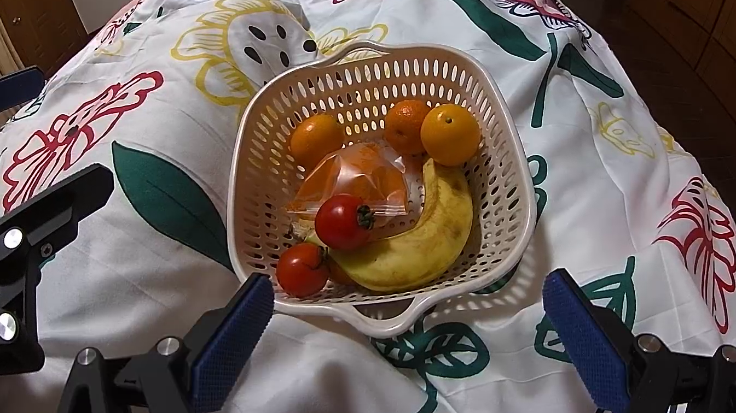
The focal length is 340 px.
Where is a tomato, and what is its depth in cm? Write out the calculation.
Location: (345, 220)
Endpoints: (335, 248), (353, 195)
Span in pixels = sqrt((353 - 335)^2 + (248 - 195)^2) = 56 px
Real span ≈ 2.8 cm
Depth = focal length * real span / span in pixels = 340 * 2.8 / 56 = 17.0 cm
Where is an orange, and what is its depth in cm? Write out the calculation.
Location: (448, 131)
Endpoints: (429, 113), (472, 156)
Span in pixels = sqrt((472 - 429)^2 + (156 - 113)^2) = 61 px
Real span ≈ 3.7 cm
Depth = focal length * real span / span in pixels = 340 * 3.7 / 61 = 20.6 cm
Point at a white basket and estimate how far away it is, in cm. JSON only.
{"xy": [360, 89], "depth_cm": 23.8}
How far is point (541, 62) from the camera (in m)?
0.29
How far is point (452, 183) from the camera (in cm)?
21.3
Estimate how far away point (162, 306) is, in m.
0.11
